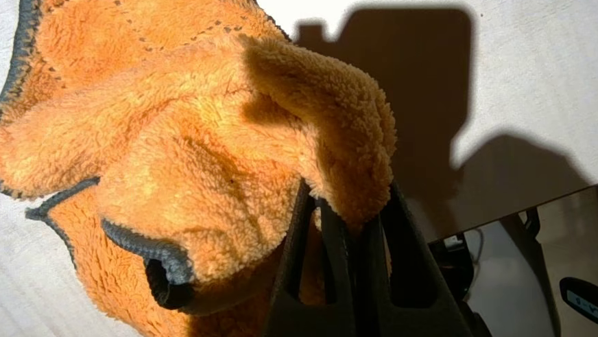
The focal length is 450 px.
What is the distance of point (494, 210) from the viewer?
0.624 ft

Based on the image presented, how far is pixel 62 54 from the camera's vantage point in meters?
0.160

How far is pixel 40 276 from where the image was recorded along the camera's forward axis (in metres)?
0.200

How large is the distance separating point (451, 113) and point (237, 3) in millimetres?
93

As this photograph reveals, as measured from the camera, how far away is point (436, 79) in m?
0.177

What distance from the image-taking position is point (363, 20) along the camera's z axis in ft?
0.563

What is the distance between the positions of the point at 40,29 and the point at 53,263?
101 millimetres

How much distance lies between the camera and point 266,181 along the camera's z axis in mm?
128

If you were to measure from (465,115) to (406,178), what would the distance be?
0.035 m

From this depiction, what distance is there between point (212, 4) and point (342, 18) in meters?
0.049

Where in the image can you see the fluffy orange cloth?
(174, 141)

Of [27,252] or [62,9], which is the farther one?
[27,252]

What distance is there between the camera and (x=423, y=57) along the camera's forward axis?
175 mm

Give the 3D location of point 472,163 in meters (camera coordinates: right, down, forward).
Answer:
(0.073, -0.002, 0.186)

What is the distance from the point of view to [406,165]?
18.6cm

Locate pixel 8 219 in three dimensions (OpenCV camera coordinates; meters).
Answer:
(-0.126, 0.022, 0.194)
